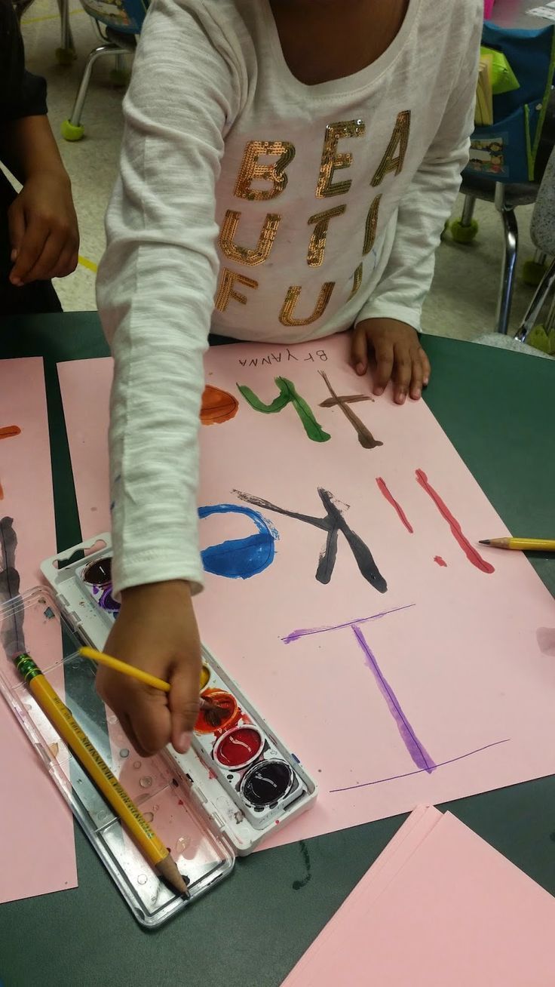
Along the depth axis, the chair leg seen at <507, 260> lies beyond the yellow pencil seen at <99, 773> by ninety-three centimetres.
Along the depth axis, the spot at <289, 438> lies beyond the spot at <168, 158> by fifteen centimetres.
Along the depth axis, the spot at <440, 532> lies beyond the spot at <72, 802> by seventeen centimetres.
